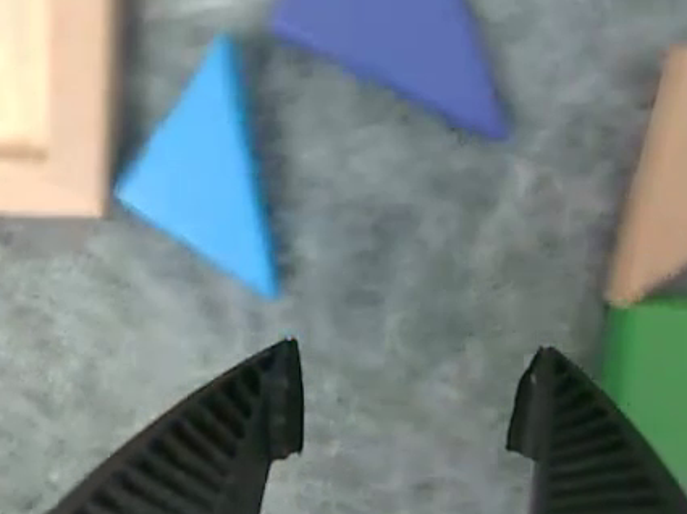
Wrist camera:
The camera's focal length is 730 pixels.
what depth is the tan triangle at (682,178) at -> around 0.134m
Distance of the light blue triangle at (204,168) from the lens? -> around 0.128m
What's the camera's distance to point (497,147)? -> around 0.137m
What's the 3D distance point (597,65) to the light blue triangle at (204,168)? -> around 0.074m
